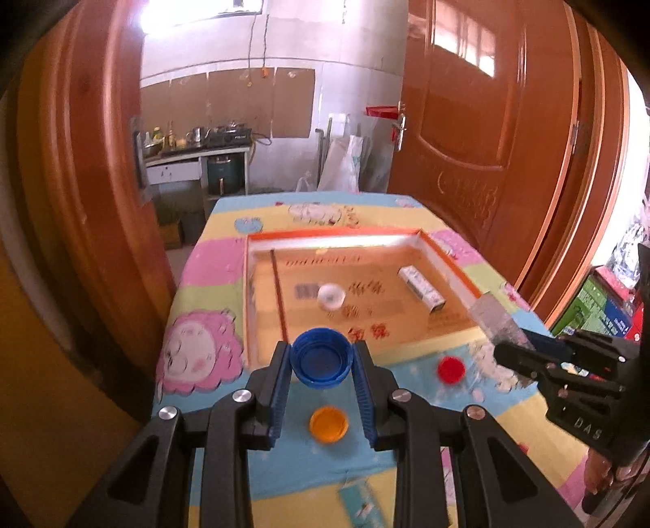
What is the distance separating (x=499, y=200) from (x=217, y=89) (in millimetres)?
2112

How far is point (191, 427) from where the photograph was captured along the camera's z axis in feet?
0.209

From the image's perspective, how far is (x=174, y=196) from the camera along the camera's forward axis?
1645 millimetres

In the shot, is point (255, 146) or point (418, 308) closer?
point (418, 308)

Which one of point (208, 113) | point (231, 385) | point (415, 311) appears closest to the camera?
point (231, 385)

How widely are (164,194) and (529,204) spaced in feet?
7.210

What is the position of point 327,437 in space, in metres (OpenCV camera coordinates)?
(0.004, 0.121, 0.171)

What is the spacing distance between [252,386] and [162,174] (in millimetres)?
1829

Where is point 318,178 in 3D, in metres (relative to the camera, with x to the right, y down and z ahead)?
(-0.039, -0.926, 2.047)

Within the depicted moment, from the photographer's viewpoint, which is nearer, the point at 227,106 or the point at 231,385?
the point at 231,385

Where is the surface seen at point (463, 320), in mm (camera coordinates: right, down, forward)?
(188, 48, 293)

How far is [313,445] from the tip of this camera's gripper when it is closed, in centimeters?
10.2

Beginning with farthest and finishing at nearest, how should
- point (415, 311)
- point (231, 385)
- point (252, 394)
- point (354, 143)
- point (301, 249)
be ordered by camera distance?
point (354, 143)
point (301, 249)
point (415, 311)
point (231, 385)
point (252, 394)

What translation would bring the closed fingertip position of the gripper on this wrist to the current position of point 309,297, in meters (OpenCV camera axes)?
(-0.015, -0.018, 0.167)

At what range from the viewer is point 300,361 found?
122mm

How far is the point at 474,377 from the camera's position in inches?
8.82

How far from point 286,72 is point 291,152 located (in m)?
0.761

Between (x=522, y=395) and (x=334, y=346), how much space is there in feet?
0.850

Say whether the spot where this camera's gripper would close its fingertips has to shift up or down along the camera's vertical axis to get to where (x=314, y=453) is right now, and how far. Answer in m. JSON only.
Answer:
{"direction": "down", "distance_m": 0.099}

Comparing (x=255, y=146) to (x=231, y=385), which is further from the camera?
(x=255, y=146)

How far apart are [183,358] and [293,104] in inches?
85.50

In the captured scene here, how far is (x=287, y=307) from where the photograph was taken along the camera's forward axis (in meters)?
0.282

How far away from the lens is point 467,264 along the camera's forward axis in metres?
0.410

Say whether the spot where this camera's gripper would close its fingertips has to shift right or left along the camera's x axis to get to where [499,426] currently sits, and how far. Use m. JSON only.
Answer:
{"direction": "right", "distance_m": 0.056}

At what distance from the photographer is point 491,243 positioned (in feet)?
2.113

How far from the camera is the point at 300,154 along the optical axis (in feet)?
6.403

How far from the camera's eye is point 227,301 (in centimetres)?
28.7
